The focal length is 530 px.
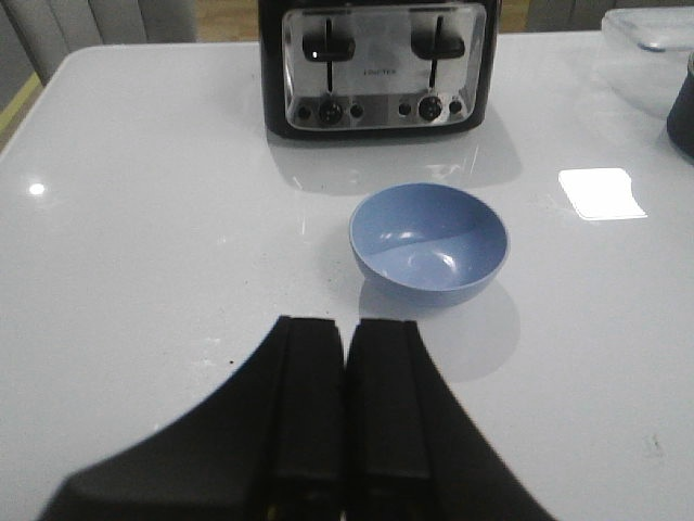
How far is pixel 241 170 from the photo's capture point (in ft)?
1.984

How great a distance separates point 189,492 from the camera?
62mm

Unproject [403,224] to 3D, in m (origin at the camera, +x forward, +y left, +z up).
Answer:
(0.507, -0.054, 0.012)

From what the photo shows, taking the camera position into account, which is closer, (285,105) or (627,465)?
(627,465)

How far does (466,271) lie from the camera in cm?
47.6

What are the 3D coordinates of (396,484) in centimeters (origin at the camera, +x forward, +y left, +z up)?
(7.1, -0.6, -3.3)

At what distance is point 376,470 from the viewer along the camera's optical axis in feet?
0.238

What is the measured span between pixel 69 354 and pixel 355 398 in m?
0.407

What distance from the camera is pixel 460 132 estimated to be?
2.174ft

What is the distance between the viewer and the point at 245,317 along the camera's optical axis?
454mm

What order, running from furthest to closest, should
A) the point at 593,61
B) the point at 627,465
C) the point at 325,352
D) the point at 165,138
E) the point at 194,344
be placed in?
the point at 593,61, the point at 165,138, the point at 194,344, the point at 627,465, the point at 325,352

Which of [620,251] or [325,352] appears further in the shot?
[620,251]

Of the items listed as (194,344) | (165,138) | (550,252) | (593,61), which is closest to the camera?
(194,344)

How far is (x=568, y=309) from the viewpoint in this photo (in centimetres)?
46.2

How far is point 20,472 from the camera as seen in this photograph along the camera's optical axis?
1.177 ft

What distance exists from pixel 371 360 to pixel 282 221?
45.1cm

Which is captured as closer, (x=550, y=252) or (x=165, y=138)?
(x=550, y=252)

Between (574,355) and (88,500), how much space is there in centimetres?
42.9

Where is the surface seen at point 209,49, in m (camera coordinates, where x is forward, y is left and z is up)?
(0.827, 0.214, 0.289)

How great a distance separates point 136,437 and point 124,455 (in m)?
0.349

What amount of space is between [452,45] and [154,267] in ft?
1.245

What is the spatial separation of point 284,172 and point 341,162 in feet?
0.219

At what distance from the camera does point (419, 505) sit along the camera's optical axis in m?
0.070
